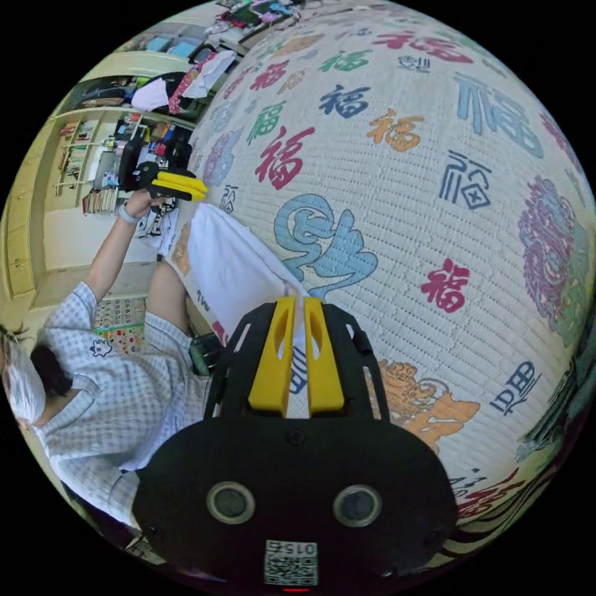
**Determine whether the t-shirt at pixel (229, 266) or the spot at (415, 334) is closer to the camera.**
The spot at (415, 334)

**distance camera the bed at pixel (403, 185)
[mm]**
132 millimetres

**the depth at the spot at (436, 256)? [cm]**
12.8 centimetres

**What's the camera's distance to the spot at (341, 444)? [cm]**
4.2 centimetres

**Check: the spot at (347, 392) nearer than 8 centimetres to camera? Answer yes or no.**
Yes

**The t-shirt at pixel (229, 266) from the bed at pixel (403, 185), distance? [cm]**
27.3 centimetres

